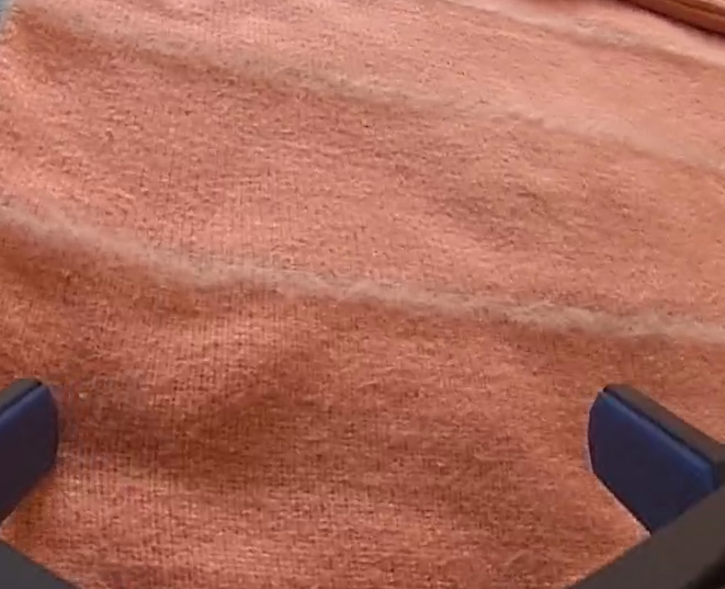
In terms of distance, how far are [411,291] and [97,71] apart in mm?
109

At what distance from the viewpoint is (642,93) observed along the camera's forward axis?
1.036ft

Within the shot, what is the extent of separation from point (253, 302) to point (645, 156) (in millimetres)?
164

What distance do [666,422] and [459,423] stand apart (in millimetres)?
59

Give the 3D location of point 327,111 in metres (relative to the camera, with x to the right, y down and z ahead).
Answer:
(-0.010, -0.054, 0.239)

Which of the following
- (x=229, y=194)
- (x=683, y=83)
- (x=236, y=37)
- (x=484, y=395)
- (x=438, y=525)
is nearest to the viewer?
(x=438, y=525)

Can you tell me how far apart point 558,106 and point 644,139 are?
3.6 cm

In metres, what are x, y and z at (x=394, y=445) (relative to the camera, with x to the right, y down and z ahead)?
(0.007, 0.031, 0.167)

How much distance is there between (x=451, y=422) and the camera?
0.174m

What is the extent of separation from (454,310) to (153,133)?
0.091m

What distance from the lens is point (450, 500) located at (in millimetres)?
162

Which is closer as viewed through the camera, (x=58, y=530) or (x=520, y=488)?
(x=58, y=530)

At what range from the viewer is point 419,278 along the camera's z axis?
0.200m

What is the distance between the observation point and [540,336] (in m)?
0.198

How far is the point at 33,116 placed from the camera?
19.5 cm

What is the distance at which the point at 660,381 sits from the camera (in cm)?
20.1

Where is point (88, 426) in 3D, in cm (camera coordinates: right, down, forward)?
(-5.1, 2.6, 14.8)

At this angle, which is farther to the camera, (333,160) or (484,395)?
(333,160)

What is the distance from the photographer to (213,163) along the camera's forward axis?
208 mm

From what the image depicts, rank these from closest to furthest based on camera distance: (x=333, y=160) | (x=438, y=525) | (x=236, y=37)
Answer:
(x=438, y=525)
(x=333, y=160)
(x=236, y=37)

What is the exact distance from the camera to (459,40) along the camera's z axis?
298 millimetres

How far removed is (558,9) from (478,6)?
49 mm

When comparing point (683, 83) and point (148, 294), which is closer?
point (148, 294)
